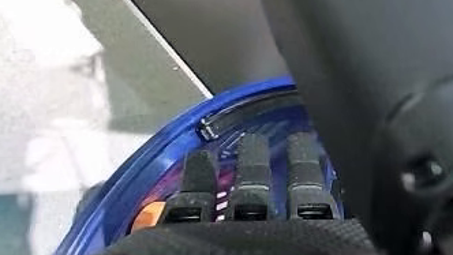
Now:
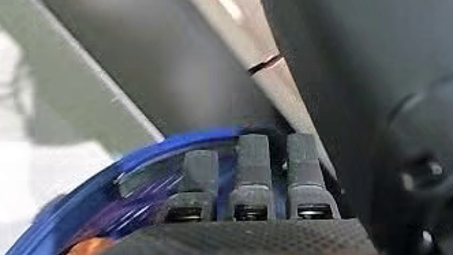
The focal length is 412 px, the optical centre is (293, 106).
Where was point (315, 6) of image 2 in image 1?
on the gripper
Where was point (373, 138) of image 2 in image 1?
on the gripper
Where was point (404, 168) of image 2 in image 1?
on the gripper
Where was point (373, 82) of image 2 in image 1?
on the gripper
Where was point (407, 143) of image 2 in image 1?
on the gripper
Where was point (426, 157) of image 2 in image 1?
on the gripper
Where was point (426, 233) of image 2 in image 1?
on the gripper
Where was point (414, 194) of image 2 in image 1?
on the gripper
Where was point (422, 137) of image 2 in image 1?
on the gripper
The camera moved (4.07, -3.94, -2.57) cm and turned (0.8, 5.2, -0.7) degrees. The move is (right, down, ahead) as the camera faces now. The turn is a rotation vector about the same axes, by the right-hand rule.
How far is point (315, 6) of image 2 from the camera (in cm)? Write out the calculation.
Match in image 1: it moves with the camera, so can't triangulate
Estimated depth ~ 6.6 cm
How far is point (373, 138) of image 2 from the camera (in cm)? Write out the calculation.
Match in image 1: it moves with the camera, so can't triangulate
Estimated depth ~ 5.6 cm
